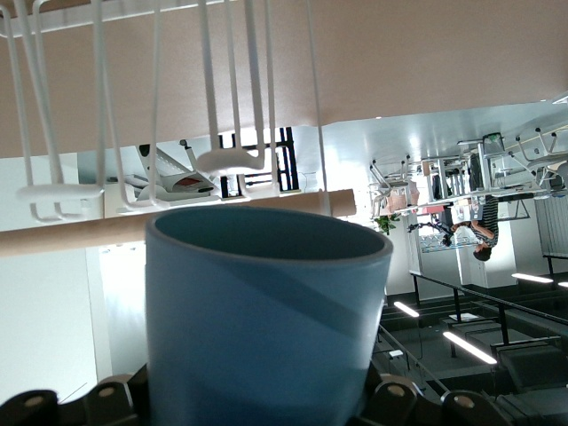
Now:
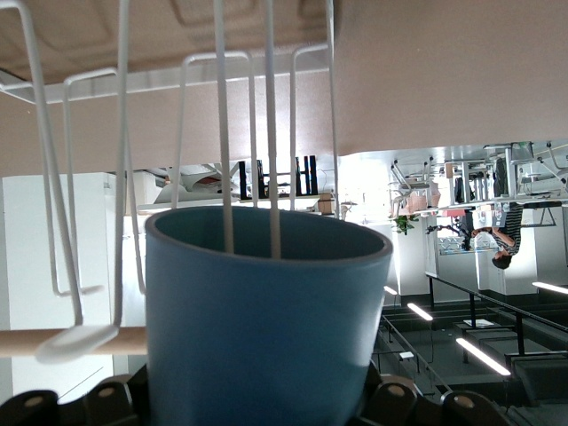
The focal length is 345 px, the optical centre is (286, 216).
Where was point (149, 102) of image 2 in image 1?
[124, 46]
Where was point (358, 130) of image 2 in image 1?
[334, 90]
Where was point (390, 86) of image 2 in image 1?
[362, 25]
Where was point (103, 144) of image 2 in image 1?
[78, 109]
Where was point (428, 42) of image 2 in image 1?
out of view
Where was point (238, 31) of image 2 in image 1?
out of view
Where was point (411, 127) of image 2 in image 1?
[385, 85]
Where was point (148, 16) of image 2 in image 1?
out of view
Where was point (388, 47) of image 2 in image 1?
out of view
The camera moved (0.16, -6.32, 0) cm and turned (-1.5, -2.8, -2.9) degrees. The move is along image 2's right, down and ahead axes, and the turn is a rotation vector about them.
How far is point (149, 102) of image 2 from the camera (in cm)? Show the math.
Same point in image 1: (124, 46)
Lens distortion: small
With the camera's turn undone = (124, 46) rotated by (1.5, 2.8, 2.9) degrees = (151, 31)
Disparity in y = 31 − 102 = -71 px
Pixels from centre = 31 − 216 = -185 px
Depth = (focal length × move down − pixels from centre × move ahead) ÷ disparity = (345 × (-6.32) − (-185) × 0) ÷ (-71) = (-2180.4 − 0) ÷ (-71) = -2180.4 ÷ (-71) = 30.7 cm
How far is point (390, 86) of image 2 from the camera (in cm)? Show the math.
Same point in image 1: (362, 25)
Lens distortion: small
With the camera's turn undone = (362, 25) rotated by (1.5, 2.8, 2.9) degrees = (391, 15)
Disparity in y = 15 − 86 = -71 px
Pixels from centre = 15 − 216 = -201 px
Depth = (focal length × move down − pixels from centre × move ahead) ÷ disparity = (345 × (-6.32) − (-201) × 0) ÷ (-71) = (-2180.4 − 0) ÷ (-71) = -2180.4 ÷ (-71) = 30.7 cm
